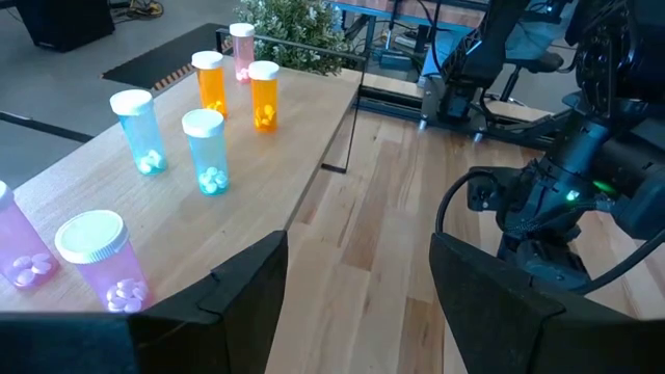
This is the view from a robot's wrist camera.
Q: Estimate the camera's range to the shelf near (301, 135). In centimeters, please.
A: Around 33.4 cm.
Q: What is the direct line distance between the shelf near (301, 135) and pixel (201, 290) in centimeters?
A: Around 27.8 cm.
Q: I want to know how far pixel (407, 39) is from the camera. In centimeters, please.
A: Around 278.8 cm.
